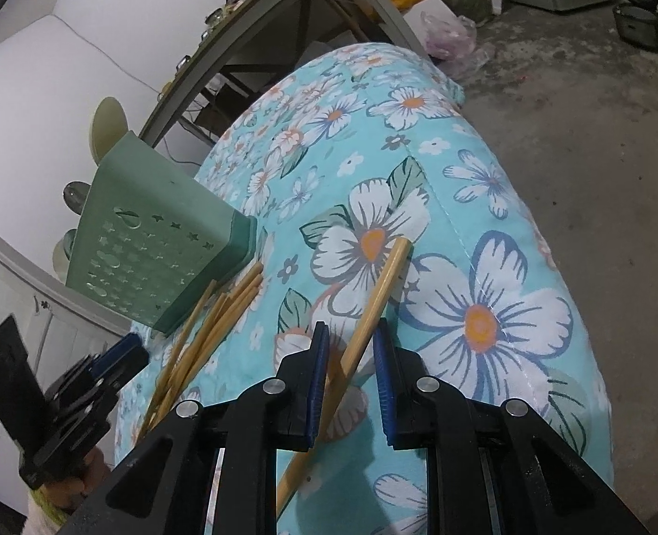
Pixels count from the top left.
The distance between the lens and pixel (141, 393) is 11 inches.
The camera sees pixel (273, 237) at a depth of 8 inches.
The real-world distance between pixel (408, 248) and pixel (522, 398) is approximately 3 inches.
